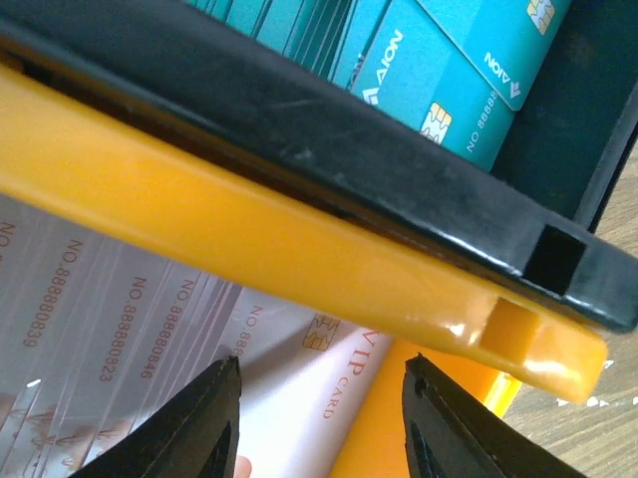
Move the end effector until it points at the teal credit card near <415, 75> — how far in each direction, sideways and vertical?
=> 2 cm to the right, then 7 cm up
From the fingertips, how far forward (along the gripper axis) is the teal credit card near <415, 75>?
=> ~3 cm
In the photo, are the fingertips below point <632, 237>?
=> yes
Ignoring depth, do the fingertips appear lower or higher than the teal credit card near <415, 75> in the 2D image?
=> lower
